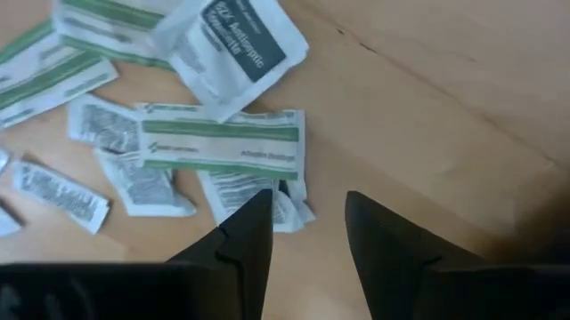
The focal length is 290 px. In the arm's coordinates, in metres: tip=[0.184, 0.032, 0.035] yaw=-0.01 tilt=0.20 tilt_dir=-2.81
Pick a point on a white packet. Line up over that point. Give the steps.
White packet: pixel (38, 181)
Spot straight below the gripper: (322, 165)
Error right in the picture ≈ -0.176 m
Error up in the picture ≈ -0.024 m
Picture right, in the arm's axes = (cos(yaw), sin(yaw)) = (cos(-0.01), sin(-0.01)) = (1.000, -0.010)
Picture up, in the arm's axes = (-sin(yaw), cos(yaw)) = (0.010, 1.000)
Move = error right × picture right + error up × picture up = -0.176 × (1.000, -0.010) + (-0.024) × (0.010, 1.000) = (-0.176, -0.022) m
Target = tip + move = (0.184, 0.032) + (-0.176, -0.022) = (0.008, 0.010) m
Length of the move = √((-0.176)² + (-0.022)²) = 0.177 m
Already lined up (within 0.02 m)? 0.177 ≥ 0.02, so no
